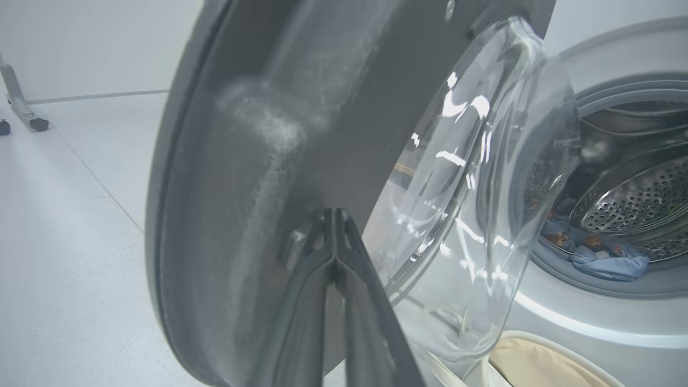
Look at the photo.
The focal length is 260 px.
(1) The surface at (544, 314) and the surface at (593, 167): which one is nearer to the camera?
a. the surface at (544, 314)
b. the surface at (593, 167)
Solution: a
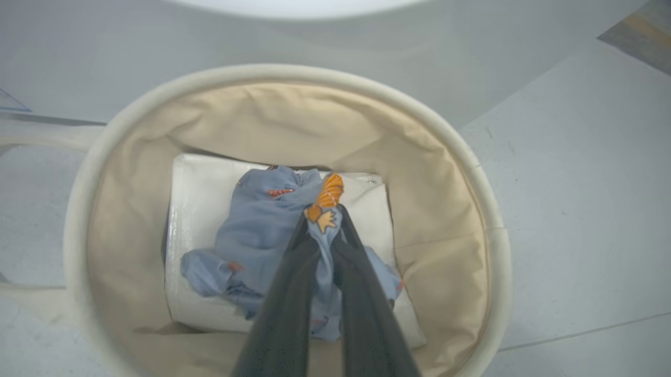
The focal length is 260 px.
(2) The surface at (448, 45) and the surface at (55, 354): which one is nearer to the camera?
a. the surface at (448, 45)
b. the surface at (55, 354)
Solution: a
